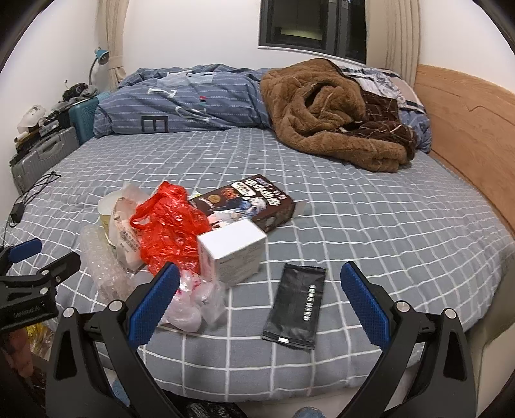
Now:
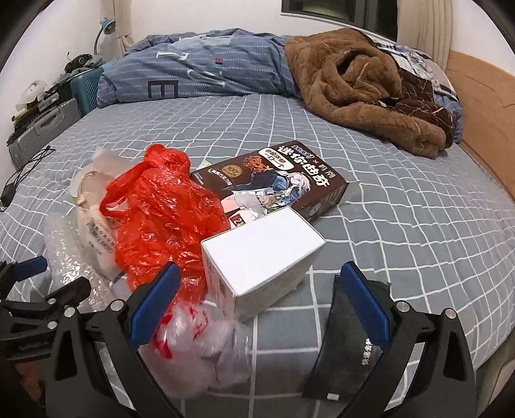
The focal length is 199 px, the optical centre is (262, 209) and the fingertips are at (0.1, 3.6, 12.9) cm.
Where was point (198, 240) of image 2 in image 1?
[194, 238]
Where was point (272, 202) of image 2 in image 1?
[238, 217]
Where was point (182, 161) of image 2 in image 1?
[183, 193]
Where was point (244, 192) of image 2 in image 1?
[221, 211]
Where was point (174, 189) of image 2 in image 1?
[180, 210]
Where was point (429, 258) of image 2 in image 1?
[370, 252]
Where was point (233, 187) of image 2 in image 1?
[214, 209]
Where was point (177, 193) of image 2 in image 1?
[182, 212]
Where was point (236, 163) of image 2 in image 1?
[217, 193]
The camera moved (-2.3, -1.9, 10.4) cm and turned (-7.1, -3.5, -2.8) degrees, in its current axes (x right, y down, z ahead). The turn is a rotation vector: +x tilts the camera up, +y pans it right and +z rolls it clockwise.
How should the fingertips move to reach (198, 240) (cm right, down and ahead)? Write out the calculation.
In image 1: (194, 238)
Lens distortion: small
Corrected for the turn = (194, 238) rotated by (7.1, 3.5, 2.8) degrees = (207, 210)
Shift in y = 210 − 240 = -30 px
Pixels from centre = 210 − 209 = 1 px
Depth = (focal length × move down − pixels from centre × move ahead) / shift = (199 × (-1.9) − 1 × 10.4) / (-30) = (-378.1 − 10.4) / (-30) = -388.5 / (-30) = 12.9 cm
Right of the camera ≈ -4.3 cm
Down from the camera ≈ 2.0 cm
Offset = (right, down, depth) − fingertips = (-4.3, 2.0, 12.9) − (0.1, 3.6, 12.9) = (-4.4, -1.6, 0.0) cm
Between the fingers? maybe
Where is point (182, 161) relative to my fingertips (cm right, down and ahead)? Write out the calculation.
In image 1: (183, 193)
Lens distortion: too large to triangulate
Depth by eye ≈ 16.1 cm
Right of the camera ≈ -6.9 cm
Down from the camera ≈ -4.2 cm
Offset = (right, down, depth) − fingertips = (-6.9, -4.2, 16.1) − (0.1, 3.6, 12.9) = (-7.0, -7.8, 3.2) cm
Between the fingers? no
